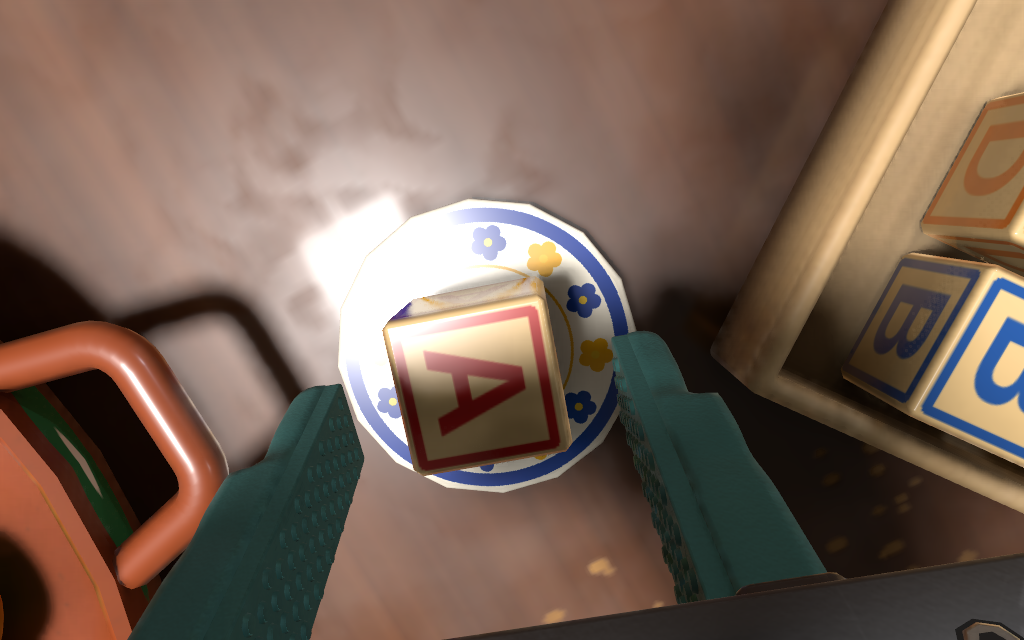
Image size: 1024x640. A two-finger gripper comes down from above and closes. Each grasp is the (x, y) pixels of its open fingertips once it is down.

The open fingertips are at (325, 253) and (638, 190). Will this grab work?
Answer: No

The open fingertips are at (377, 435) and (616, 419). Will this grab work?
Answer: Yes

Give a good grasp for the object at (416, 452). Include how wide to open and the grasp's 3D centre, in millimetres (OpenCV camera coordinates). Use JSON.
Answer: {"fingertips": [[376, 379], [595, 338]], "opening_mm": 63, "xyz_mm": [-8, 11, 197]}

